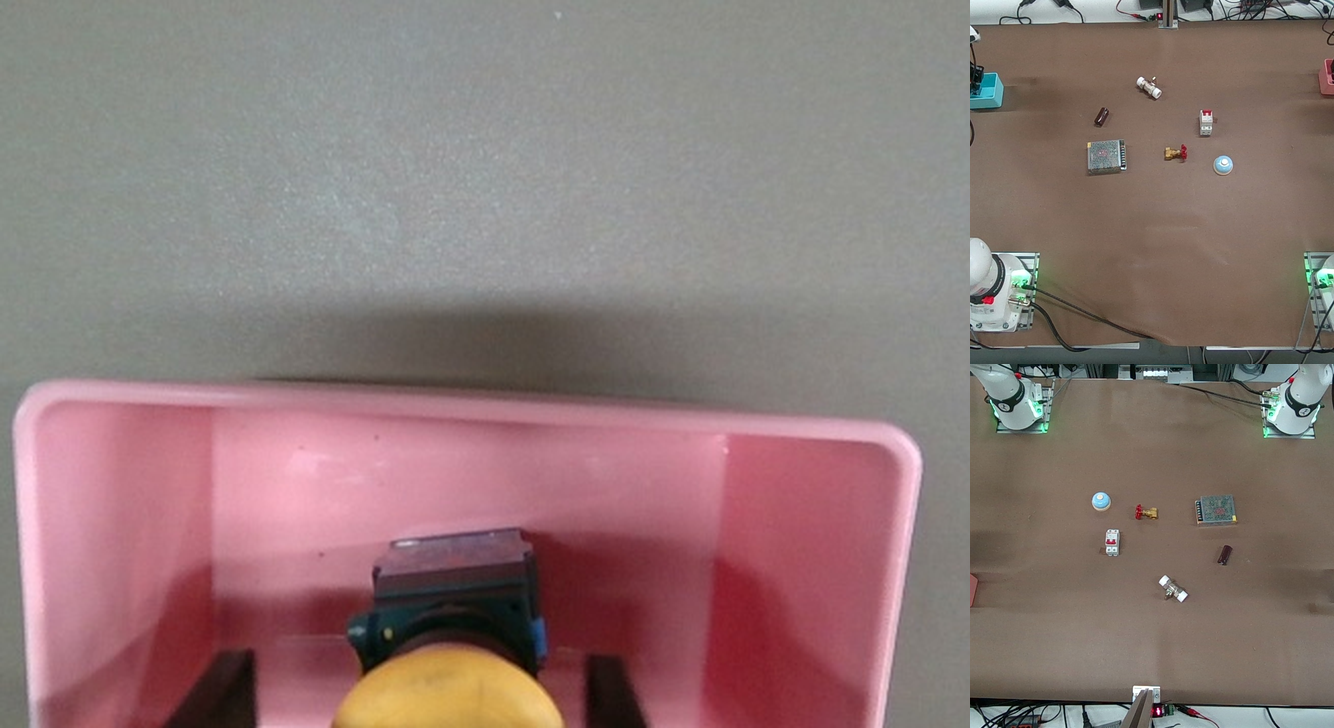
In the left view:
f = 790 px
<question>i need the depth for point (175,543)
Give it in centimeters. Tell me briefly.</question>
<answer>17.4 centimeters, roughly.</answer>
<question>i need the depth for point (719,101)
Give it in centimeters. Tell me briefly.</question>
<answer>19.2 centimeters, roughly.</answer>
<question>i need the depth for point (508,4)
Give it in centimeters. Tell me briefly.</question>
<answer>18.9 centimeters, roughly.</answer>
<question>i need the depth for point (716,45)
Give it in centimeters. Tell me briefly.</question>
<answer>19.1 centimeters, roughly.</answer>
